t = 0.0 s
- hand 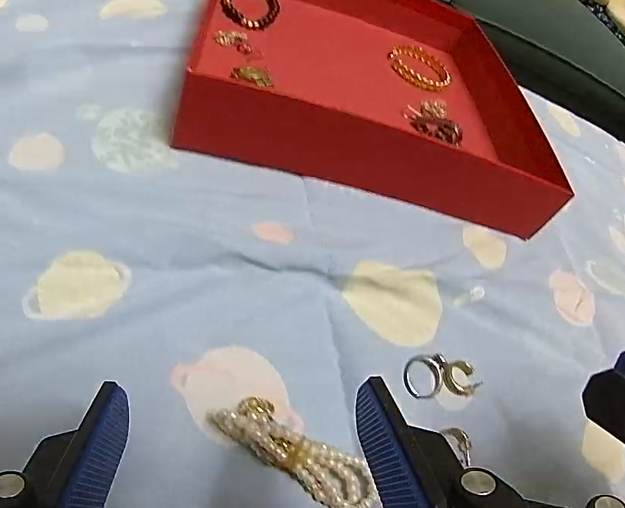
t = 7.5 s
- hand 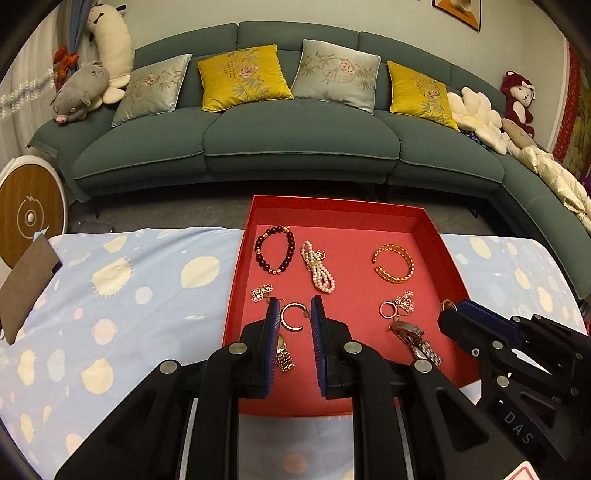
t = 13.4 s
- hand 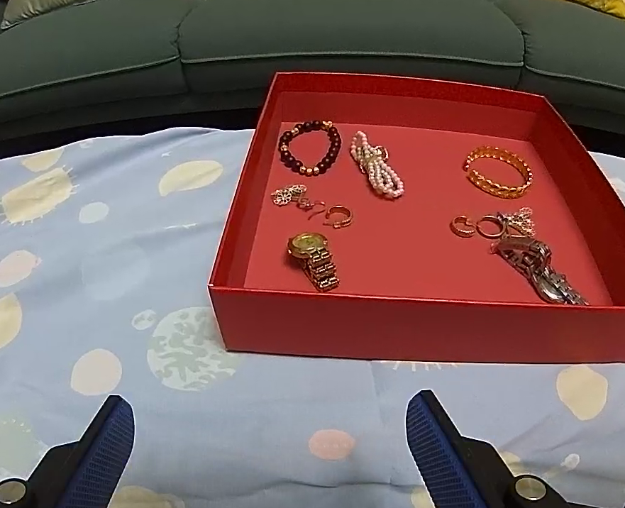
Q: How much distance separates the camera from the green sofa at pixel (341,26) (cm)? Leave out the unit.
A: 75.6
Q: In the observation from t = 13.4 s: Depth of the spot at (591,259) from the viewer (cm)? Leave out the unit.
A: 26.0
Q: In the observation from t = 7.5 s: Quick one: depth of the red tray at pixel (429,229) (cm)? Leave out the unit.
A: 27.2
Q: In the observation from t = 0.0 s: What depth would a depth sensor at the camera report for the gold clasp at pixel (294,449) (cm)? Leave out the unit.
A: 16.2
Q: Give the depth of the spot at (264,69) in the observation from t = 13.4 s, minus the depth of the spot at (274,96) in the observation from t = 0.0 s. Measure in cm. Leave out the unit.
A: 57.8
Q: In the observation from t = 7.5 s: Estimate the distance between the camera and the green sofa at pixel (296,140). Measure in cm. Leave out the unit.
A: 68.4
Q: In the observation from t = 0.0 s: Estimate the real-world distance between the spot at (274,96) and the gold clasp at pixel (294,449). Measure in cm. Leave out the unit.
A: 15.2
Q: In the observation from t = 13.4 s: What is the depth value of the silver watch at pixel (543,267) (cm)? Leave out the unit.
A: 24.0
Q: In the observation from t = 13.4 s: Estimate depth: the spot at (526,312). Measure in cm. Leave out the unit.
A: 17.5
